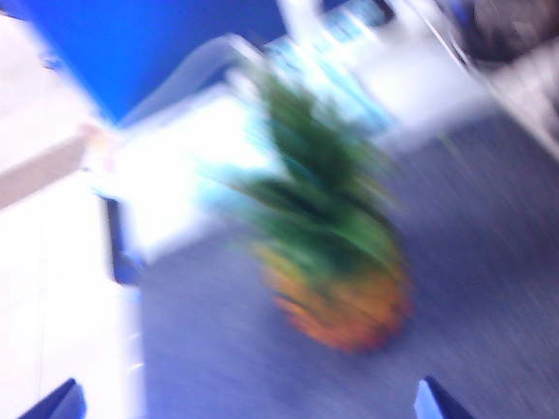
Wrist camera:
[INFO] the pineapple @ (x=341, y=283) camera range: 270 millimetres
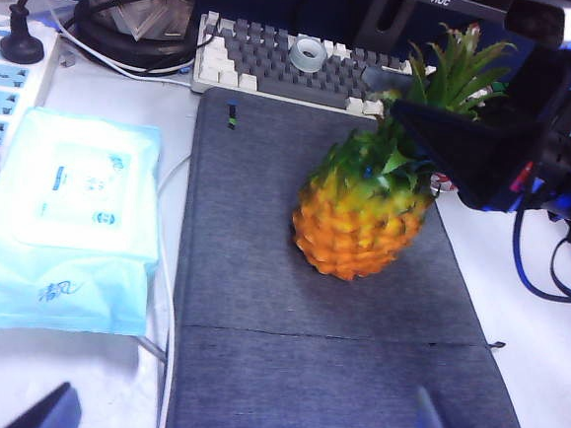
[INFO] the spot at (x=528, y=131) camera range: 267 millimetres
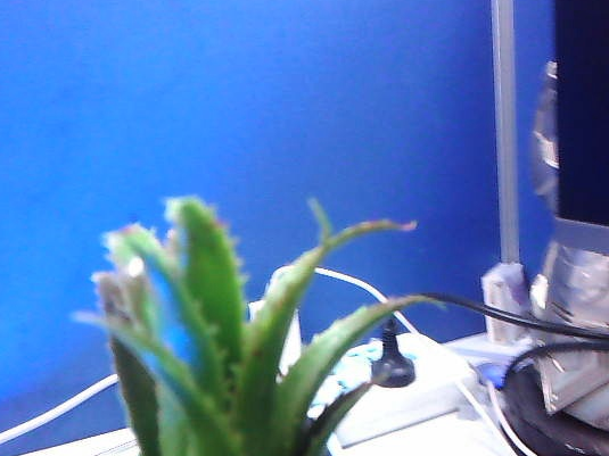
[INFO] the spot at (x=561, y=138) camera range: 303 millimetres
